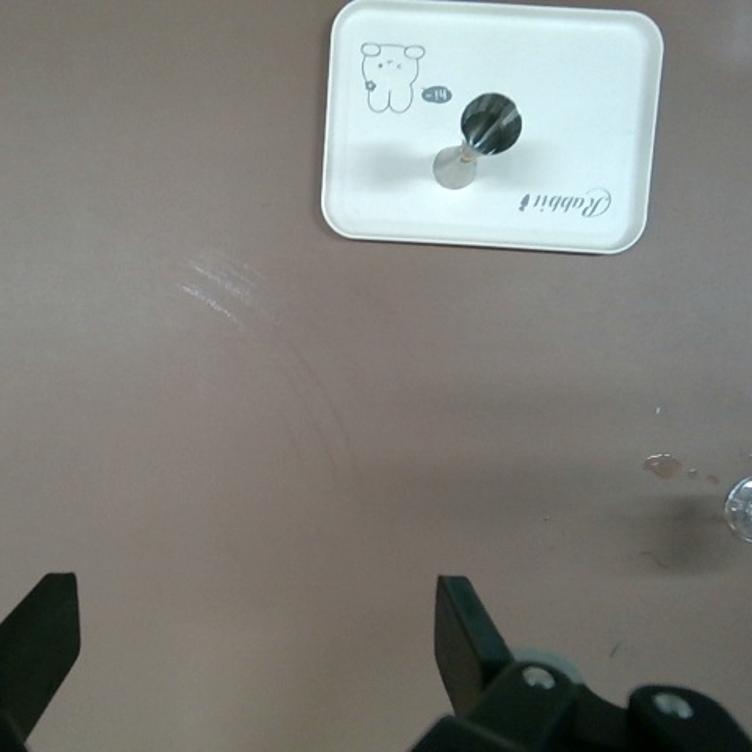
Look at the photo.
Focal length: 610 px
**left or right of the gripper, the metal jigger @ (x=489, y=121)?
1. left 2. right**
2.

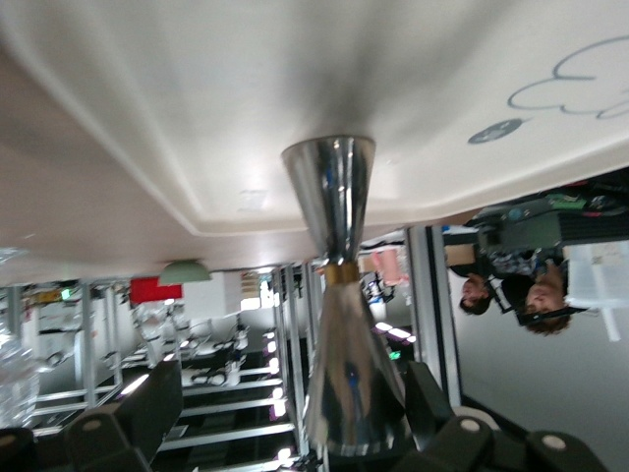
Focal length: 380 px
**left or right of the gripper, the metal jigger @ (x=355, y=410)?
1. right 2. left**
1.

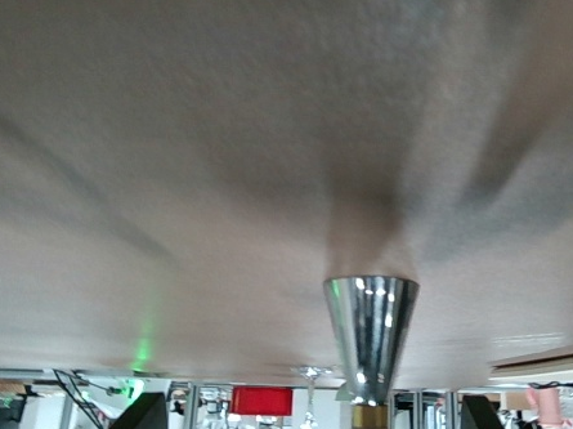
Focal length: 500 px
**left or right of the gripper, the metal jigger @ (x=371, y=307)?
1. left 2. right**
2.

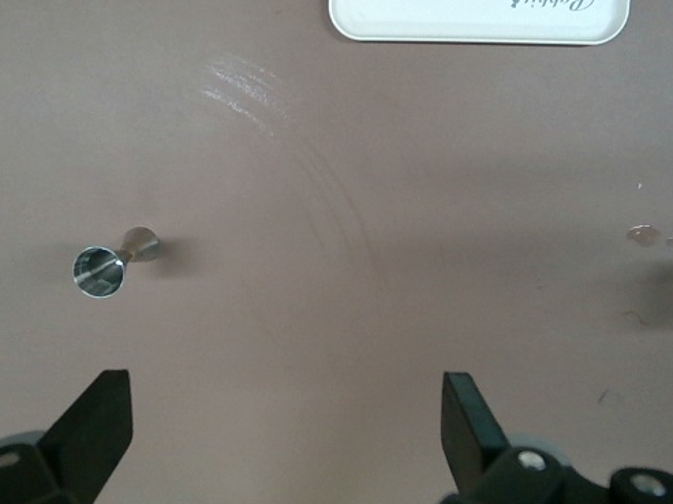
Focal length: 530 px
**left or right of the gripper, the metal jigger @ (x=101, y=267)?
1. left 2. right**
1.

